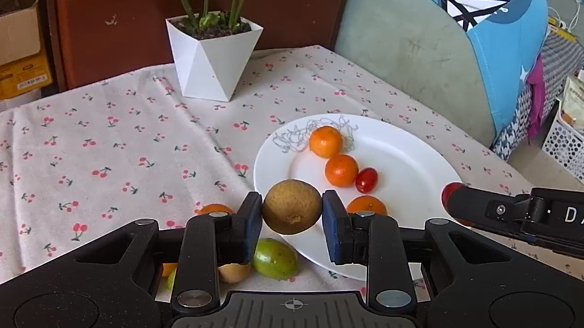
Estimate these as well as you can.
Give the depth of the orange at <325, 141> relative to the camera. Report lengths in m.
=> Approximately 0.314 m.
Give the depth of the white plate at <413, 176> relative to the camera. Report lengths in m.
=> Approximately 0.324 m.
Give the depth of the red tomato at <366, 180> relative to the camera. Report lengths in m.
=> Approximately 0.288 m.
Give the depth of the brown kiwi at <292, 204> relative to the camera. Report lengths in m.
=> Approximately 0.141 m.
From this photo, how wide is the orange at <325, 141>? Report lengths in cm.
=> Approximately 3.1 cm.
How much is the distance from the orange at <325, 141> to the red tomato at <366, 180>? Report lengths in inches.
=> Approximately 2.1 in.
